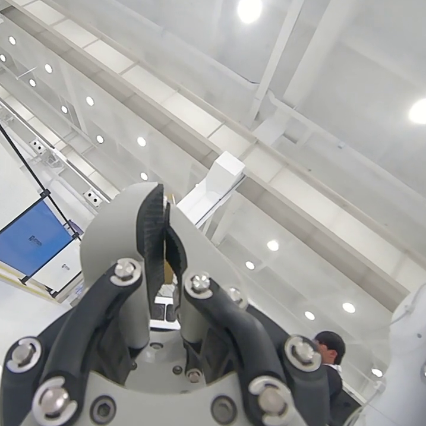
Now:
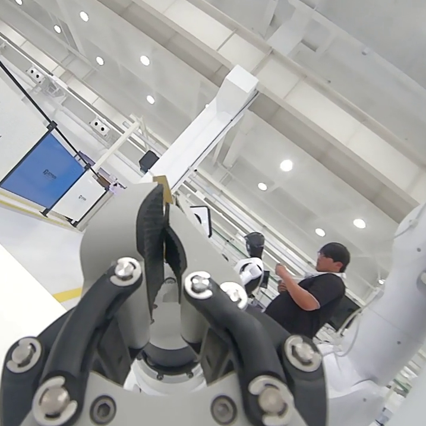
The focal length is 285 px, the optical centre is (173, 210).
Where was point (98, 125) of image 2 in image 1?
[92, 196]
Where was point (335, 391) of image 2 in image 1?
out of view
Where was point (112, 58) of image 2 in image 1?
[111, 137]
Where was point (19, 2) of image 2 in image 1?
[33, 84]
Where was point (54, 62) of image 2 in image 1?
[57, 137]
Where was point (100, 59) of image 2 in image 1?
[100, 137]
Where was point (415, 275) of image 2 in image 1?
[418, 366]
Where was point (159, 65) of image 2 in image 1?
[154, 146]
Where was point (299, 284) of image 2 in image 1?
hidden
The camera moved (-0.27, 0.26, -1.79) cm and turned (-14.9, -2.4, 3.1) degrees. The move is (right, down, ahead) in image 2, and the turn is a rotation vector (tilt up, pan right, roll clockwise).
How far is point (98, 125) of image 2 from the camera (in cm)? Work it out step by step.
Same point in image 1: (92, 196)
Lens distortion: small
Corrected for the turn = (92, 196) rotated by (14.9, 2.4, -3.1) degrees = (99, 124)
Shift in x = 99 - 98 = 1 px, too small to triangulate
Depth by eye ≈ 700.9 cm
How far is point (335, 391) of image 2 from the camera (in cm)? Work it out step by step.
Same point in image 1: out of view, so can't triangulate
Depth by eye ≈ 45.7 cm
